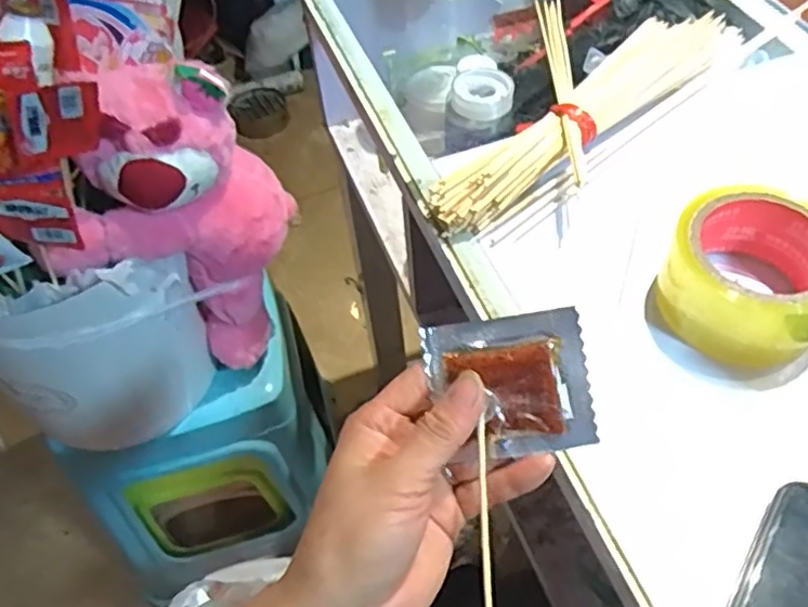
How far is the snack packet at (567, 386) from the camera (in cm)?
29.9
